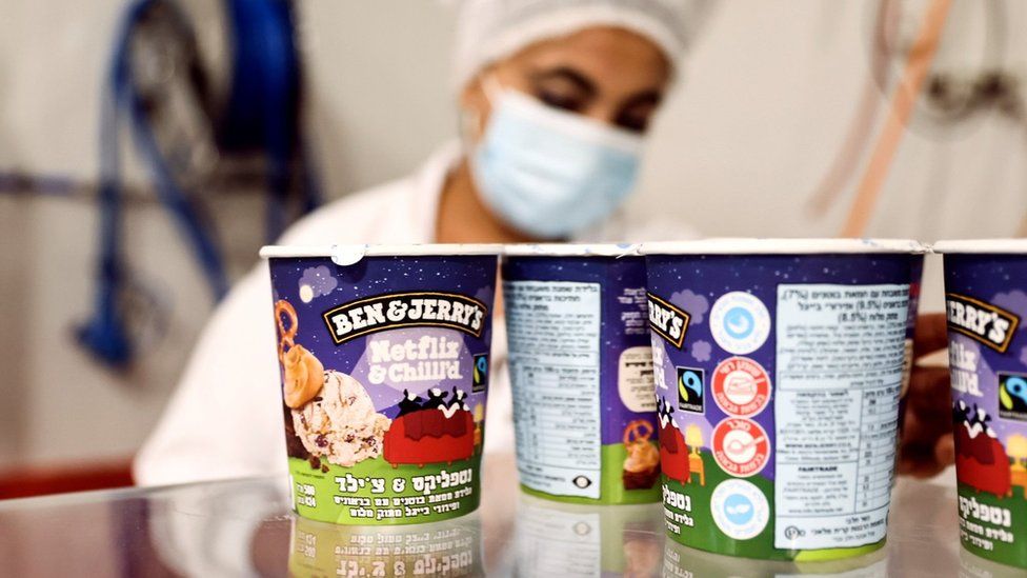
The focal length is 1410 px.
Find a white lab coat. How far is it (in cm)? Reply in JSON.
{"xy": [247, 361], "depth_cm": 101.6}
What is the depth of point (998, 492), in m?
0.478
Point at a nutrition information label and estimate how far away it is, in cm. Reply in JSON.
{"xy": [836, 411], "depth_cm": 48.9}
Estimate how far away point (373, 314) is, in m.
0.535
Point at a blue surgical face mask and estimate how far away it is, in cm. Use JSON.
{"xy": [550, 166], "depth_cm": 103.3}
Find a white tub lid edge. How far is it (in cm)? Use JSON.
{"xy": [783, 245], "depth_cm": 47.8}
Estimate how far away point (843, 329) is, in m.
0.487
